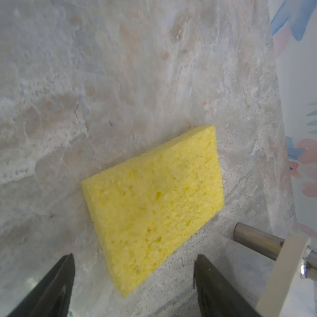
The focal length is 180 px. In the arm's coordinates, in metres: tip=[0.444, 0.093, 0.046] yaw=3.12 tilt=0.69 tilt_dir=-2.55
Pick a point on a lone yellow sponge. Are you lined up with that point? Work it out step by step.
Lone yellow sponge: at (153, 203)
Going straight down, the gripper lands at: (114, 248)
Offset right in the image ≈ 0.032 m
Offset up in the image ≈ 0.022 m
Image right, in the arm's axes = (cos(yaw), sin(yaw)) = (cos(3.12), sin(3.12)) = (-1.000, 0.022)
Image up, in the arm's axes = (-sin(yaw), cos(yaw)) = (-0.022, -1.000)
Move = offset right × image right + offset up × image up = 0.032 × (-1.000, 0.022) + 0.022 × (-0.022, -1.000) = (-0.032, -0.021) m
Goal = tip + move = (0.444, 0.093) + (-0.032, -0.021) = (0.412, 0.072) m
Length of the move = √((-0.032)² + (-0.021)²) = 0.038 m
Lined up (within 0.02 m)? 0.038 ≥ 0.02, so no
